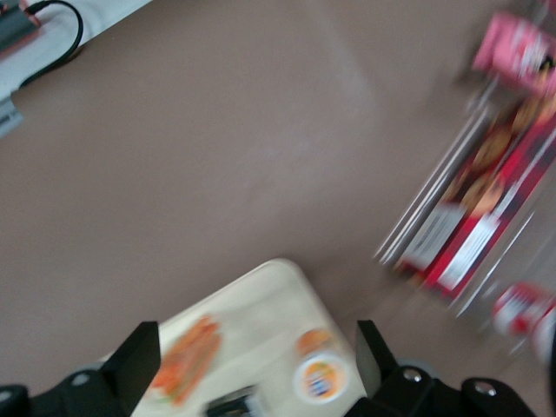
Operator: How far the fingers are from the tray near 261,300? (Unit: millimeters) Reply in plain English.
Robot: Estimated at 305 mm.
